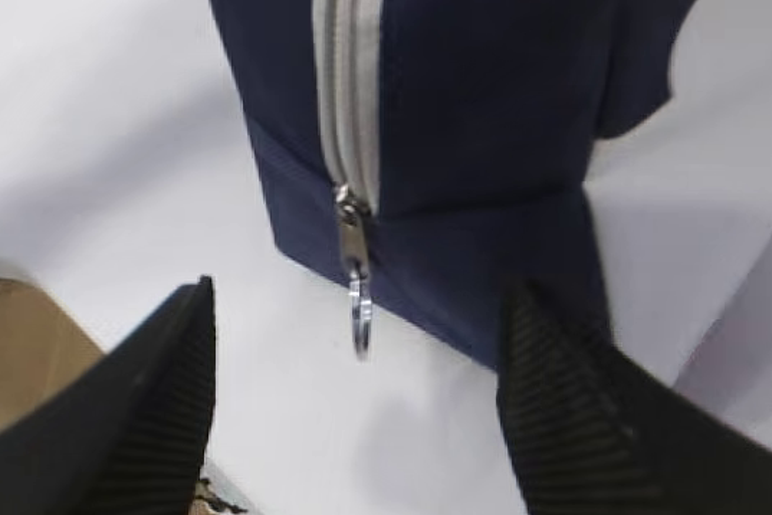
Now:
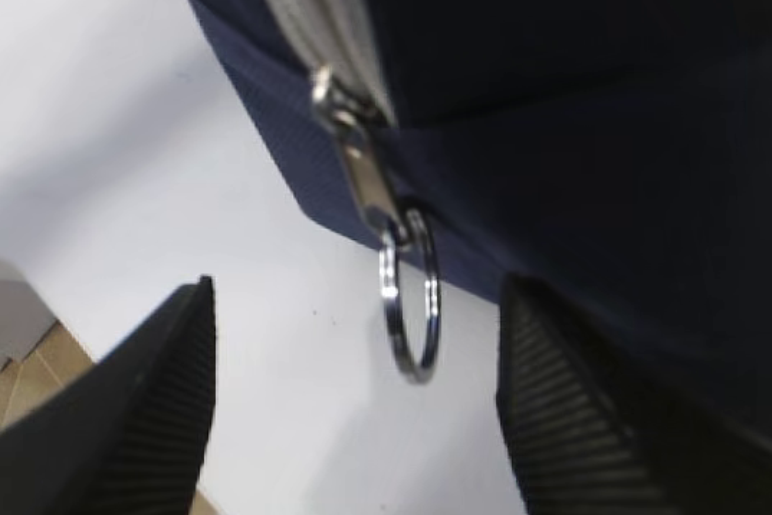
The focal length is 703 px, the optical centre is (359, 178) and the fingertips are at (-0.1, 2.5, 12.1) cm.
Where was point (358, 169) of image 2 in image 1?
[348, 235]
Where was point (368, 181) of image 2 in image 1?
[352, 242]
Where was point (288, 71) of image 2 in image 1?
[317, 178]
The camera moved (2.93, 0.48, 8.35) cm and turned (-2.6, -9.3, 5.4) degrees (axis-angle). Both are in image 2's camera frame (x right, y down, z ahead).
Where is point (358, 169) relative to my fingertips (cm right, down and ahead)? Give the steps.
Same point in image 1: (348, 235)
Lens distortion: small
Without the rotation = (348, 235) rotated by (2.6, 9.3, -5.4) degrees = (467, 199)
Shift in x = 467 - 358 = 109 px
Pixels from centre = 467 - 359 = 108 px
Depth = (focal length * move right - pixels from centre * move ahead) / shift = (703 * 2.93 - 108 * 8.35) / 109 = (2059.79 - 901.8) / 109 = 1157.99 / 109 = 10.6 cm
Right of the camera = (x - centre x) * depth / focal length = (358 - 359) * 10.6 / 703 = 0.0 cm
Down from the camera = (y - centre y) * depth / focal length = (169 - 178) * 10.6 / 703 = -0.1 cm
Offset = (right, down, depth) - fingertips = (0.0, -0.1, 10.6) - (-0.1, 2.5, 12.1) = (0.1, -2.6, -1.5) cm
Between the fingers? no
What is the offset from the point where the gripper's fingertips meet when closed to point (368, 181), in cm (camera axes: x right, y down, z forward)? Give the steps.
Same point in image 1: (352, 242)
Lens distortion: small
Without the rotation = (352, 242) rotated by (2.6, 9.3, -5.4) degrees = (471, 205)
Shift in x = 471 - 368 = 103 px
Pixels from centre = 471 - 359 = 112 px
Depth = (focal length * move right - pixels from centre * move ahead) / shift = (703 * 2.93 - 112 * 8.35) / 103 = (2059.79 - 935.2) / 103 = 1124.59 / 103 = 10.9 cm
Right of the camera = (x - centre x) * depth / focal length = (368 - 359) * 10.9 / 703 = 0.1 cm
Down from the camera = (y - centre y) * depth / focal length = (181 - 178) * 10.9 / 703 = 0.0 cm
Offset = (right, down, depth) - fingertips = (0.1, 0.0, 10.9) - (-0.1, 2.5, 12.1) = (0.2, -2.5, -1.2) cm
Between the fingers? no
